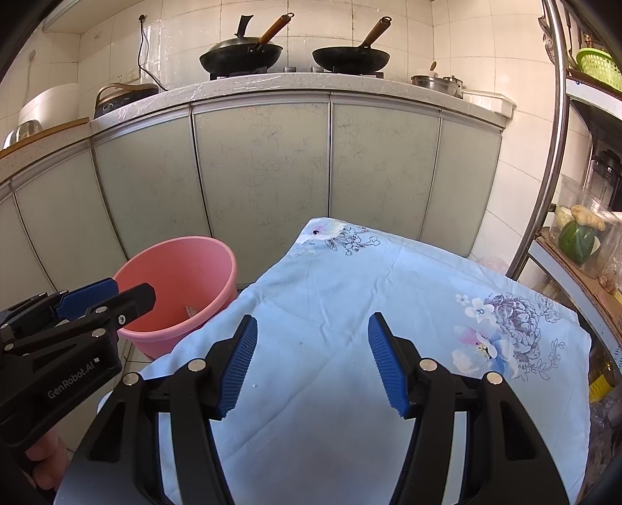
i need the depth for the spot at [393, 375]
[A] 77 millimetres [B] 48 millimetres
[A]

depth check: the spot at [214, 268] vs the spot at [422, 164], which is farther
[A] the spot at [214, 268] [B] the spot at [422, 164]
[B]

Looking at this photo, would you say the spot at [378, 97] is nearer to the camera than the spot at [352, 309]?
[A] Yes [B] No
[B]

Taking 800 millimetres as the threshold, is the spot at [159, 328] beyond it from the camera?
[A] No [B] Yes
[A]

